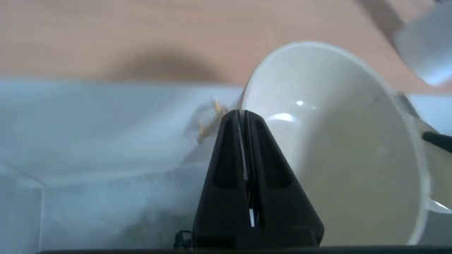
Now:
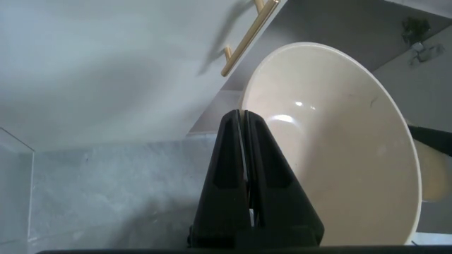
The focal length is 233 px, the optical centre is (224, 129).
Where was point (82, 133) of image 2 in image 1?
[88, 173]
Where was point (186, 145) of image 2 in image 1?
[178, 172]
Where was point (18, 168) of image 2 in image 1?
[31, 201]
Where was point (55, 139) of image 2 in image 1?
[65, 178]
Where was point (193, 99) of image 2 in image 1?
[180, 147]
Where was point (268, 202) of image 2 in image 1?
on the gripper
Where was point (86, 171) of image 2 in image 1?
[89, 199]
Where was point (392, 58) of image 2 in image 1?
hidden
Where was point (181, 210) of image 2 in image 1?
[172, 231]
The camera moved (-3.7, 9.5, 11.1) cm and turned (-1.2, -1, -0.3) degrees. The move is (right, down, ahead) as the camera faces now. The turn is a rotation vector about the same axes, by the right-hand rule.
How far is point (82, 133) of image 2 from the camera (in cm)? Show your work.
Match in image 1: (88, 173)
Lens distortion: small
Without the rotation = (88, 173) rotated by (1.2, 1, 0.3) degrees = (94, 167)
Shift in y = 167 - 133 = 34 px
Pixels from centre = 167 - 129 = 38 px
Depth = (focal length * move down - pixels from centre * move ahead) / shift = (233 * 9.5 - 38 * 11.1) / 34 = (2213.5 - 421.8) / 34 = 1791.7 / 34 = 52.7 cm
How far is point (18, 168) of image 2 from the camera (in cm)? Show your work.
Match in image 1: (31, 201)
Lens distortion: small
Without the rotation = (31, 201) rotated by (1.2, 1, 0.3) degrees = (39, 194)
Shift in y = 194 - 168 = 26 px
Pixels from centre = 194 - 129 = 65 px
Depth = (focal length * move down - pixels from centre * move ahead) / shift = (233 * 9.5 - 65 * 11.1) / 26 = (2213.5 - 721.5) / 26 = 1492 / 26 = 57.4 cm
